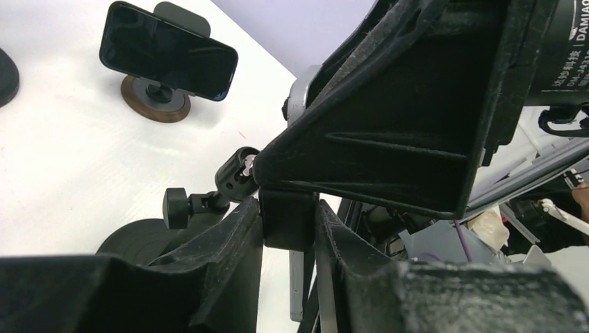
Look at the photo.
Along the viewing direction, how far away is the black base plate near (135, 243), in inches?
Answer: 11.5
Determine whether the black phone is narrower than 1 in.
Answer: nope
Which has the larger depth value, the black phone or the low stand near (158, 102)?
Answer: low stand
